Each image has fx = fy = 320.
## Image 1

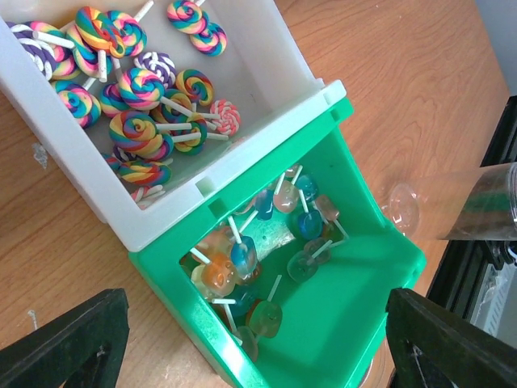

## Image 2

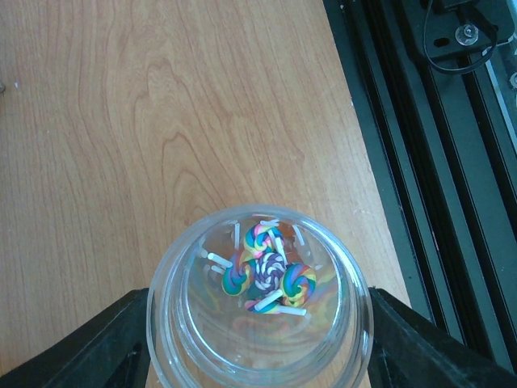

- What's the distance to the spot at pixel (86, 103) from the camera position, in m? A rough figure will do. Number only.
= 0.25
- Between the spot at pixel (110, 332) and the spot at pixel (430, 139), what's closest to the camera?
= spot at pixel (110, 332)
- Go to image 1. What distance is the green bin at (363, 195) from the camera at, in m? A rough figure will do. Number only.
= 0.24
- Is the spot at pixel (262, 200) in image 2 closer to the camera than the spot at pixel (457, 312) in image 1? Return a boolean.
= True
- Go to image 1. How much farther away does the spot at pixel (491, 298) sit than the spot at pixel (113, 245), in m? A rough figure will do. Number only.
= 0.26
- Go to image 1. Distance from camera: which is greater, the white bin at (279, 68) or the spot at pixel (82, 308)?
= white bin at (279, 68)
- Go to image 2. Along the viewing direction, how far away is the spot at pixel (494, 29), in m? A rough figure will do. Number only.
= 0.22
